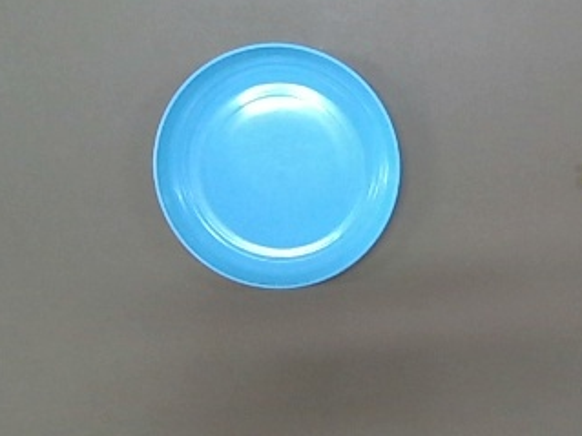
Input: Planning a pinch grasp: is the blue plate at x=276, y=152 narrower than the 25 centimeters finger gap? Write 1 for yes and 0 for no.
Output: 1
